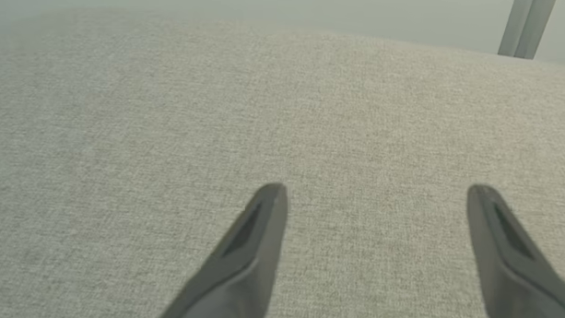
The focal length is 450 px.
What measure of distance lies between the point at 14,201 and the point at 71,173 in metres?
0.029

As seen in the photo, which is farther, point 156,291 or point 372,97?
point 372,97

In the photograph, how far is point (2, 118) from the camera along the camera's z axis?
0.307 metres

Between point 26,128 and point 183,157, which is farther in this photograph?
point 26,128

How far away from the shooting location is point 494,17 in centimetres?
71.4

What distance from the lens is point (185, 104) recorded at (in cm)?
31.6

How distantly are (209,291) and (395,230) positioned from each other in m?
0.162

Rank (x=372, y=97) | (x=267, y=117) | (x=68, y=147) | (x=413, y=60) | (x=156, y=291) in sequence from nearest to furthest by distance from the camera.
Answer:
(x=156, y=291), (x=68, y=147), (x=267, y=117), (x=372, y=97), (x=413, y=60)

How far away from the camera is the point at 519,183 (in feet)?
0.817

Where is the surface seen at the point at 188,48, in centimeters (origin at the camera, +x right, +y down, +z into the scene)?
(-7.6, -9.3, 39.6)

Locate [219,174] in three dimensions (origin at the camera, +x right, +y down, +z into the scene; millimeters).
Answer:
(-33, 8, 257)

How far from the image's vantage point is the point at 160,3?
2.660 ft

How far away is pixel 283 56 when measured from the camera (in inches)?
15.19

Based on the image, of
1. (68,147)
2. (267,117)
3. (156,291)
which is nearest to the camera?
(156,291)

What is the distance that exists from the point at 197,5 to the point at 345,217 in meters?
0.661

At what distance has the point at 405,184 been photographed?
0.818 ft

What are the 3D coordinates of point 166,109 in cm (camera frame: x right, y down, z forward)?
(-7.4, -3.3, 31.2)

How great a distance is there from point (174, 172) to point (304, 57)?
0.582 feet

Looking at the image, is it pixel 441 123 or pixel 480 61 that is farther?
pixel 480 61

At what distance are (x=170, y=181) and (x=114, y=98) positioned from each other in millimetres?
102

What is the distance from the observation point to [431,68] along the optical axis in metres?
0.383

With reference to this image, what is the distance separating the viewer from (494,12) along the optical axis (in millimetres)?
708

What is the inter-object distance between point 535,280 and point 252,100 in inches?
10.50
